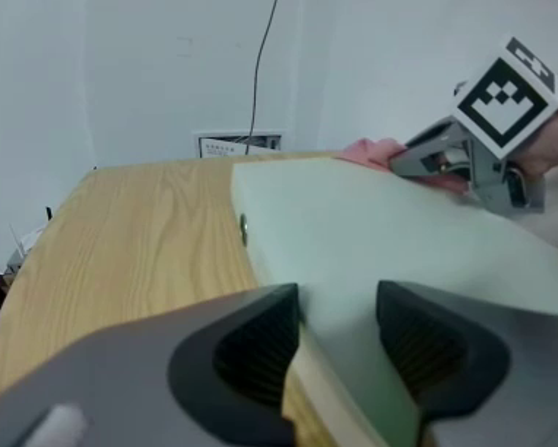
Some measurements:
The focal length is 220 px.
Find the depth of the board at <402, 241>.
12.8 centimeters
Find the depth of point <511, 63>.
6.8 centimeters
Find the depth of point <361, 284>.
11.5 centimeters
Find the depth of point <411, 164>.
20.8 centimeters
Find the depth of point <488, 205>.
16.5 centimeters
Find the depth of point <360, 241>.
13.1 centimeters
